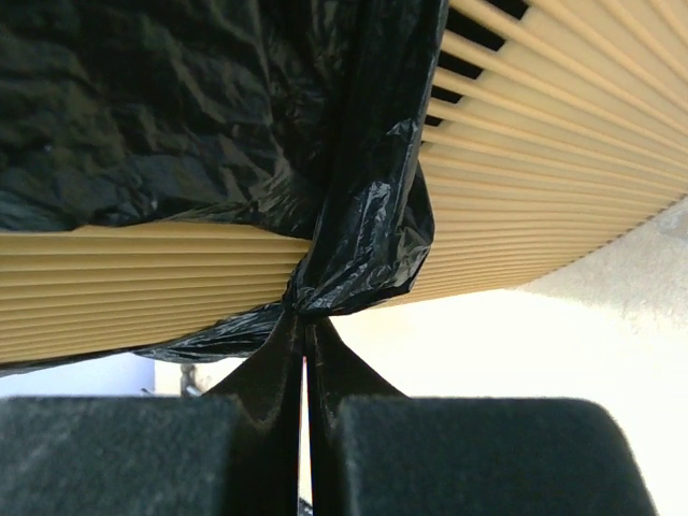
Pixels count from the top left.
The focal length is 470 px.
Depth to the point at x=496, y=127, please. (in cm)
12.5 centimetres.

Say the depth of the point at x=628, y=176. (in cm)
19.1 centimetres.

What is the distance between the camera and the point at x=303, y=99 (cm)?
9.1 centimetres.

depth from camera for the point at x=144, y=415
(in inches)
1.2 inches.

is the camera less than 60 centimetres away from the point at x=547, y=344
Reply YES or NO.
YES.

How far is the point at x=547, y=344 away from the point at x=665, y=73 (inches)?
6.9 inches.

